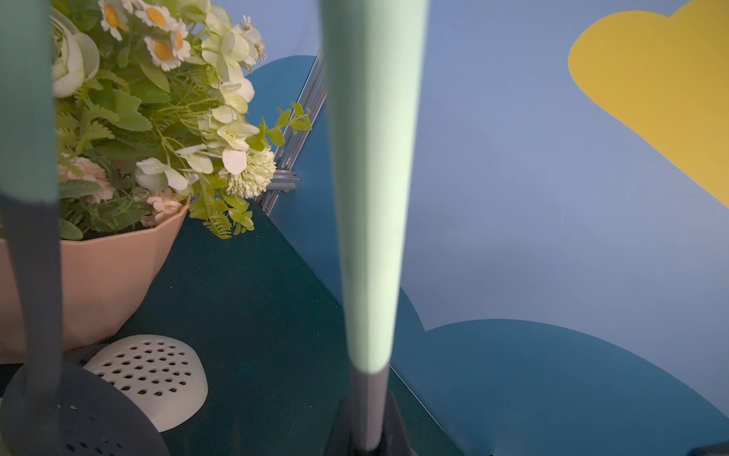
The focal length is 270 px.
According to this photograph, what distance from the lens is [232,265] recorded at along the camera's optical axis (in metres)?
0.454

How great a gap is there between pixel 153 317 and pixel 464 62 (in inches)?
21.48

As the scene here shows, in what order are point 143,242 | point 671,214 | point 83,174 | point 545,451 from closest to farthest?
point 83,174 < point 143,242 < point 671,214 < point 545,451

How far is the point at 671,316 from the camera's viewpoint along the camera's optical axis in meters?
0.350

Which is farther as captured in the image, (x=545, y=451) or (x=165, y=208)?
(x=545, y=451)

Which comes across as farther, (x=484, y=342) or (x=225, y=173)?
(x=484, y=342)

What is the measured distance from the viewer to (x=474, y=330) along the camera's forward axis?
46.5cm

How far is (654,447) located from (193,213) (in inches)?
26.30

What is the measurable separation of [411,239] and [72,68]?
1.431 feet

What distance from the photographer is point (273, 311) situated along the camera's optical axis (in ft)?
1.442

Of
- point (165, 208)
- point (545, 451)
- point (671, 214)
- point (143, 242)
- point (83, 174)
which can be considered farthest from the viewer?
point (545, 451)

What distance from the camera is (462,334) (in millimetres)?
475

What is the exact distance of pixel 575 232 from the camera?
0.386m

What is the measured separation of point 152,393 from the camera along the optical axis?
235 millimetres

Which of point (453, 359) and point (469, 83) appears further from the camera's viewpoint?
point (453, 359)

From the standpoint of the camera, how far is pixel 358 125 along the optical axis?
33mm

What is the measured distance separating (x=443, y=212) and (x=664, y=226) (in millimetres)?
275

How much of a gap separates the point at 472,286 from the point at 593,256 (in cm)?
16.9

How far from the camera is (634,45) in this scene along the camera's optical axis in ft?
1.118

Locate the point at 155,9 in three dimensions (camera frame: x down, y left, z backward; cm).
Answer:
(-11.5, 11.7, -15.9)

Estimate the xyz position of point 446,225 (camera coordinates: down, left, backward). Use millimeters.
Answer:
(-2, -141, -466)

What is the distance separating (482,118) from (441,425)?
1.681ft

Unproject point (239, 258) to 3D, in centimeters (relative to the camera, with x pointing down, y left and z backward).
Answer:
(5.2, 22.1, -47.3)
